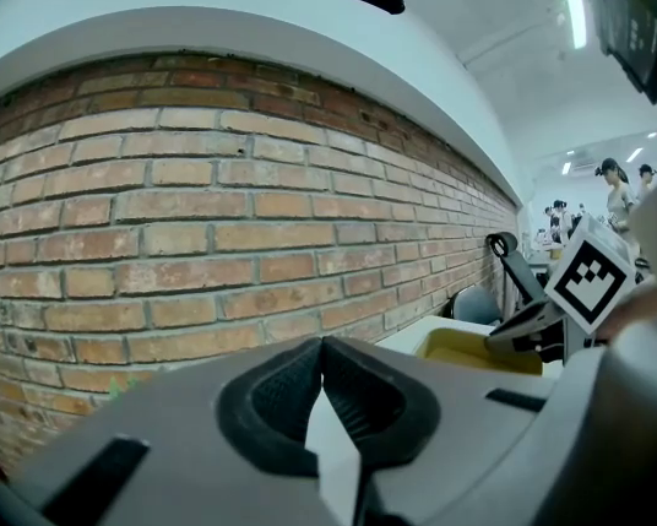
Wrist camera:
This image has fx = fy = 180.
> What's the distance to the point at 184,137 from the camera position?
23.1 cm from the camera.
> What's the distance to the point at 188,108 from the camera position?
22.5 cm from the camera.
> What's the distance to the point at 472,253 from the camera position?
79.8 cm from the camera.
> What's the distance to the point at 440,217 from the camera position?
62.5 cm from the camera.
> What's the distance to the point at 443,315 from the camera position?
62.8 cm from the camera.
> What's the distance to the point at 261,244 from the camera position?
30.9 cm from the camera.
